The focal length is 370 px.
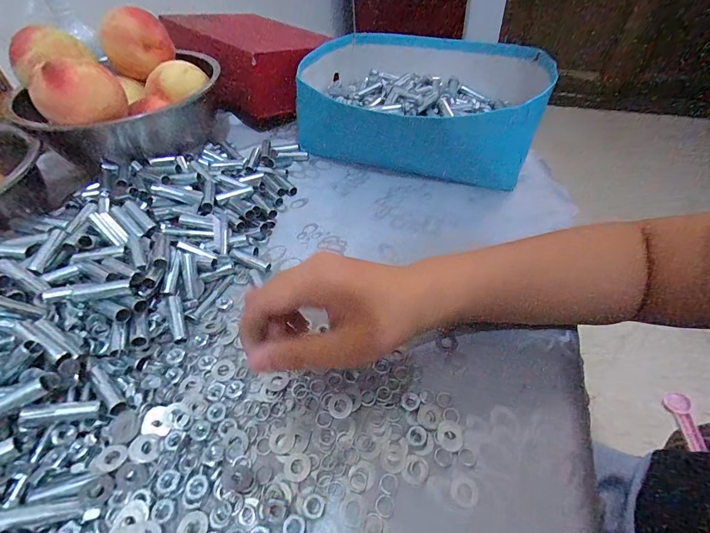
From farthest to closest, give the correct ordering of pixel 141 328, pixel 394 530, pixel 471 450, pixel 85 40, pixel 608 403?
1. pixel 608 403
2. pixel 85 40
3. pixel 141 328
4. pixel 471 450
5. pixel 394 530

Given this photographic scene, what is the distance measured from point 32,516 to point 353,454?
0.180 m

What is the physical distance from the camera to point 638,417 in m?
0.933

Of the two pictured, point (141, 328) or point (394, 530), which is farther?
point (141, 328)

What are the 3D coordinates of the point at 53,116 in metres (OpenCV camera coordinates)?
(-0.299, -0.148, 0.371)

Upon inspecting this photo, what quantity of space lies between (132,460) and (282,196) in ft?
0.935

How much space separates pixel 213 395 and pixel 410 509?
149 millimetres

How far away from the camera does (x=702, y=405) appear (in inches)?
37.60

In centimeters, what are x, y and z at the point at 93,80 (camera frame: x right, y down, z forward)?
(-25.5, -18.1, 36.4)

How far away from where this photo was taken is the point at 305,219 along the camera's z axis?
1.297 feet

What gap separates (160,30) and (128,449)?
19.21 inches

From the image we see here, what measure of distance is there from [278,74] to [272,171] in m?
0.179

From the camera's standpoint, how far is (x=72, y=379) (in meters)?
0.257

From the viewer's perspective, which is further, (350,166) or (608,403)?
(608,403)

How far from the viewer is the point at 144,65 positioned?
46.1 cm

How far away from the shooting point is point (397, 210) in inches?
15.86

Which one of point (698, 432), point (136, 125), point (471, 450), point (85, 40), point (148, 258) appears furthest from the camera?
point (85, 40)

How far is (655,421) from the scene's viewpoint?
0.913 meters

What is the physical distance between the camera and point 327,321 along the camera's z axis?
0.208m

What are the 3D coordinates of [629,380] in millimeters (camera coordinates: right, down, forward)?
(752, 311, 986)

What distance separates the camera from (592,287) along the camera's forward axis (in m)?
0.281

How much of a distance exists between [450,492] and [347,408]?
0.080 m

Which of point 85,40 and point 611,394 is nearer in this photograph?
point 85,40
